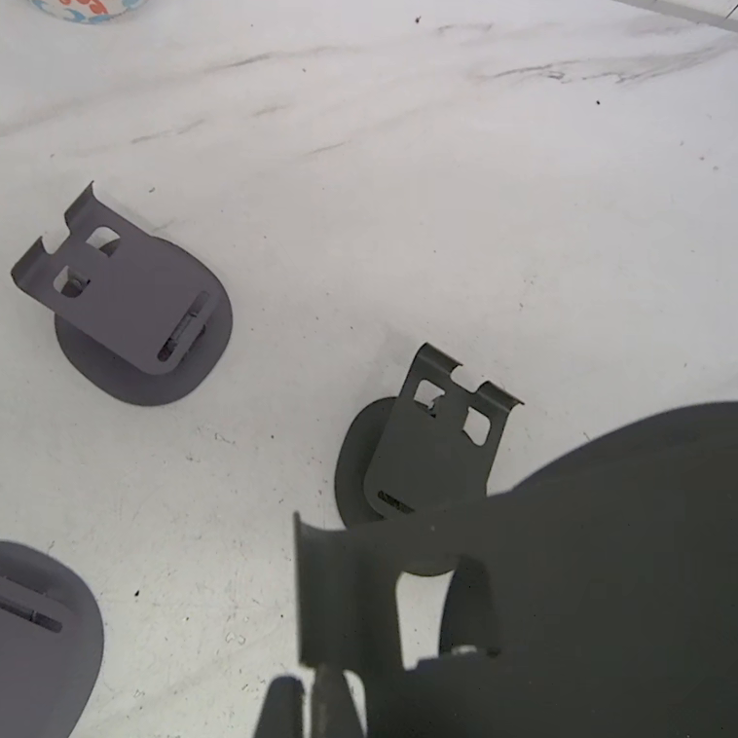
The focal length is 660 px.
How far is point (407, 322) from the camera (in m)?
0.369
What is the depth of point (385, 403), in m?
0.340
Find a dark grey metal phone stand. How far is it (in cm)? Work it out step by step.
Pixel: (134, 299)
Edges: (60, 248), (206, 374)
Apparent size = sqrt((206 - 60)**2 + (374 - 248)**2) = 193 px
True size ~ 8.9 cm
Depth = focal length * true size / apparent size = 660 * 8.9 / 193 = 30.4 cm
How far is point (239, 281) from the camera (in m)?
0.349
